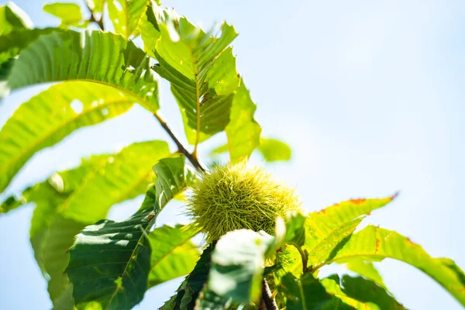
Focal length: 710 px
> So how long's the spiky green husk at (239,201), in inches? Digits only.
2.4
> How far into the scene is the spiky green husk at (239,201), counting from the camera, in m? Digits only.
0.391
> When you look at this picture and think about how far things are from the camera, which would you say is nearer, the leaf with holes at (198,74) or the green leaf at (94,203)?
leaf with holes
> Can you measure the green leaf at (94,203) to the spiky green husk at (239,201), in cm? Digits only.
11.9
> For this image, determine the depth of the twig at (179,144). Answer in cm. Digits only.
44.2
